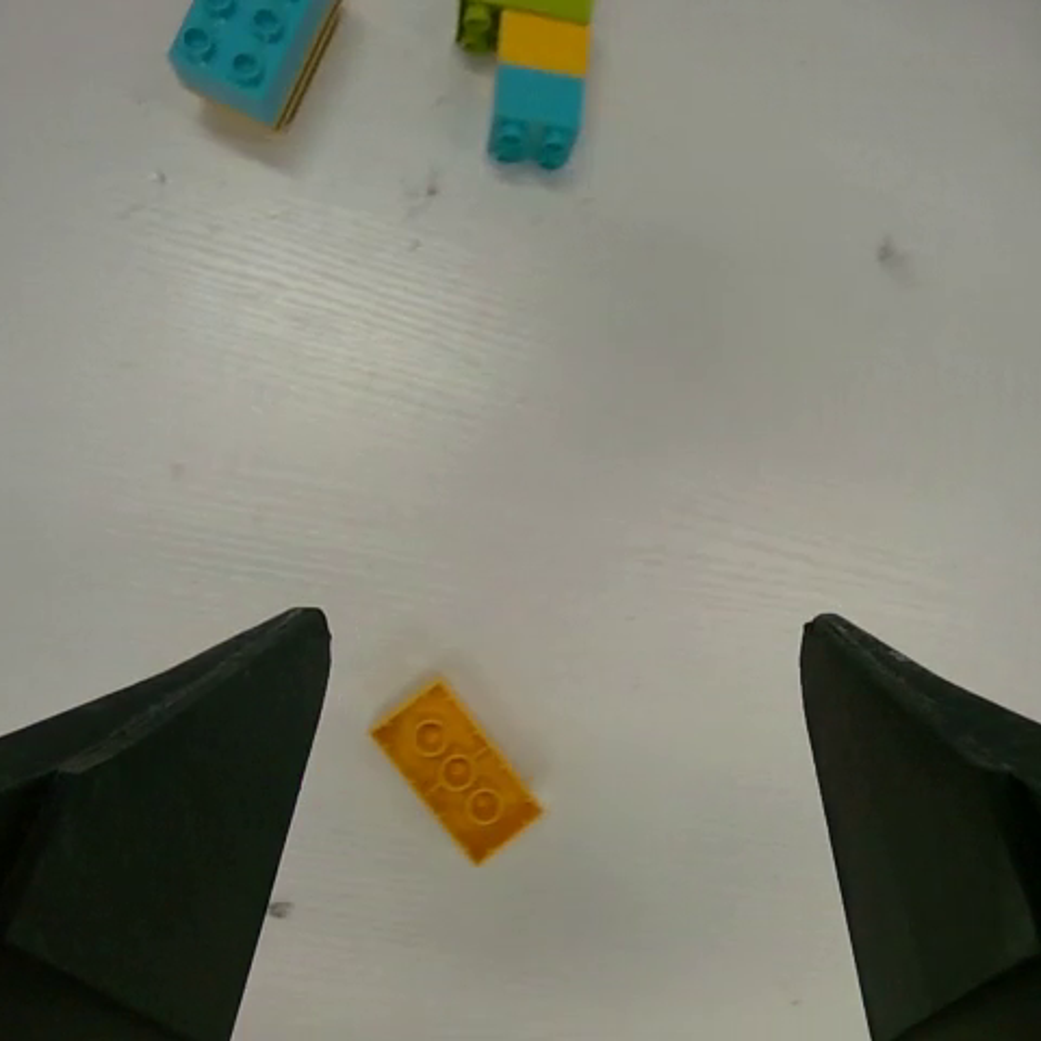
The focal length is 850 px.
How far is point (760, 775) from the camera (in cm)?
34.5
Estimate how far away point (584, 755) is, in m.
0.330
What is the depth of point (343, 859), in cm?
31.2
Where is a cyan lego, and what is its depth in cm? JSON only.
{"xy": [538, 107], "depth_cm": 29.6}
